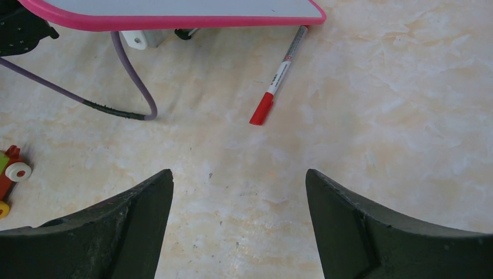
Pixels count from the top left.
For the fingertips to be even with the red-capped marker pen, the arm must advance 13.5 cm.
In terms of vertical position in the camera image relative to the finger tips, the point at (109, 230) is further down.
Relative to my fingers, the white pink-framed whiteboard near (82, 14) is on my left.
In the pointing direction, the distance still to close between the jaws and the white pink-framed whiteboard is 4.3 cm.
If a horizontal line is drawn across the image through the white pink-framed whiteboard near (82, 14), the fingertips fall below it.
